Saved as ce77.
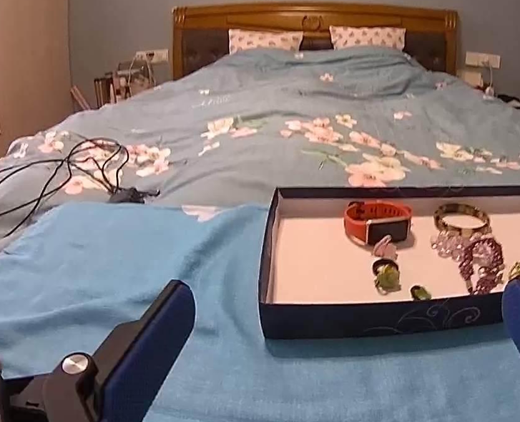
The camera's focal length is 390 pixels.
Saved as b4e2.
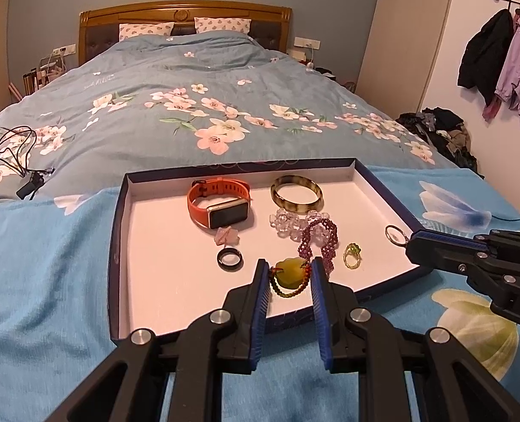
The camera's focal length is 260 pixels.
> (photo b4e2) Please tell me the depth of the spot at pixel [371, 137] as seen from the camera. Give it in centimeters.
71.3 cm
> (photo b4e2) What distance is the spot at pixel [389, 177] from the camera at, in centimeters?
36.3 cm
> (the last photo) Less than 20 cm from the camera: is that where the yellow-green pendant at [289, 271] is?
Yes
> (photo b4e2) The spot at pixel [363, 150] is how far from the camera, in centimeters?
62.1 cm
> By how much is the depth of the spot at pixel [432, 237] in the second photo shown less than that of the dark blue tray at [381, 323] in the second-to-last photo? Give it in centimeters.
10.2 cm
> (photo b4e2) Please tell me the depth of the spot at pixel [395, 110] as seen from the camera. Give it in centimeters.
191.4 cm
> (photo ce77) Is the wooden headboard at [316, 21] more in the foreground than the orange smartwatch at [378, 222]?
No
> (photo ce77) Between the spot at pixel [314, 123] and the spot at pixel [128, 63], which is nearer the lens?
The spot at pixel [314, 123]
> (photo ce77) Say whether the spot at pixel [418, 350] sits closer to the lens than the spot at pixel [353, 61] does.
Yes
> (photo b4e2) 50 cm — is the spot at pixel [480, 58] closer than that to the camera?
No
